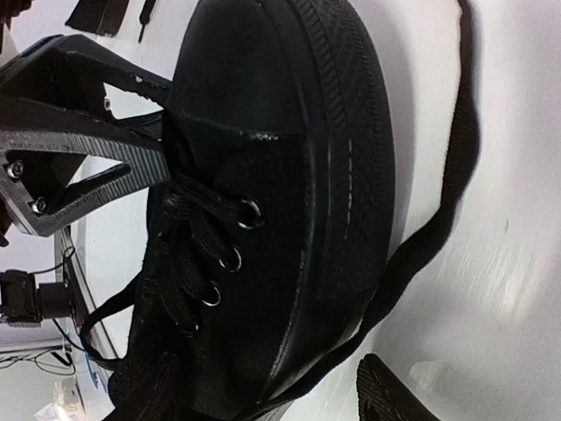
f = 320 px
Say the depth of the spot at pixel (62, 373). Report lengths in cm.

63.9 centimeters.

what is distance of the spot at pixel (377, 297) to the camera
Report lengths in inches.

3.8 inches.

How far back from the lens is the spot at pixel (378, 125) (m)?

0.072 meters.

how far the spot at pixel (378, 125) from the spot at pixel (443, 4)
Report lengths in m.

0.052 meters.

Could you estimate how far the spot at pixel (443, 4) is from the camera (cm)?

7.7 centimeters.

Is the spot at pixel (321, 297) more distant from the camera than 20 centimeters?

No.

